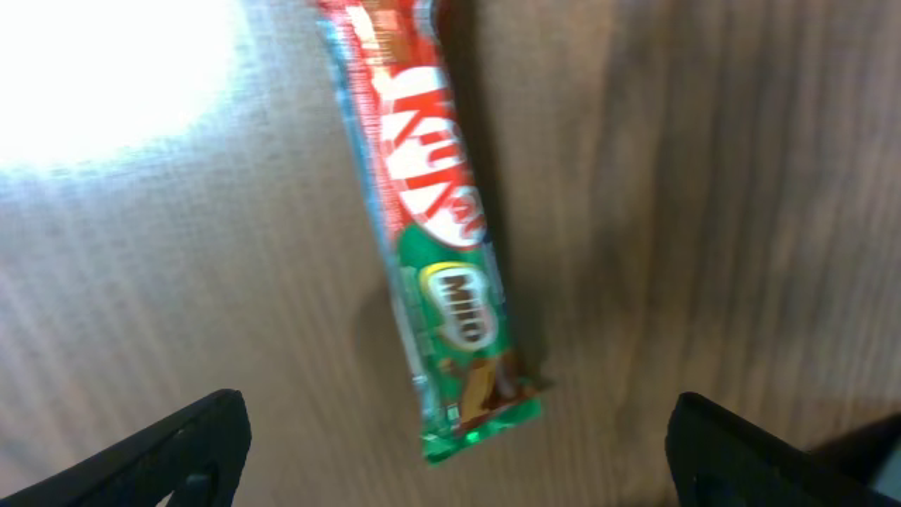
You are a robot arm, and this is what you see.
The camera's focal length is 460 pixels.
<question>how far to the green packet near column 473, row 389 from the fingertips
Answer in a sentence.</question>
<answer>The green packet near column 473, row 389 sits 2.9 cm from the gripper's fingertips.</answer>
